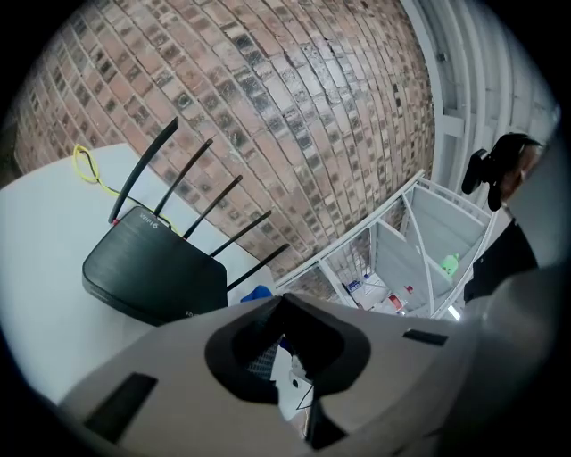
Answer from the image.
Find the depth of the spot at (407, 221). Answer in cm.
The depth is 102.9 centimeters.

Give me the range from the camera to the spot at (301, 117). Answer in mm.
It's 394 millimeters away.

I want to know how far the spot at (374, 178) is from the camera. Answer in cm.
Its depth is about 66.7 centimeters.

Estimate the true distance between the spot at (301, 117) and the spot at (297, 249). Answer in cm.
That's roughly 62.9 centimeters.

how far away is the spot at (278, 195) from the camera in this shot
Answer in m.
Maybe 0.538 meters.

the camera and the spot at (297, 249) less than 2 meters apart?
yes

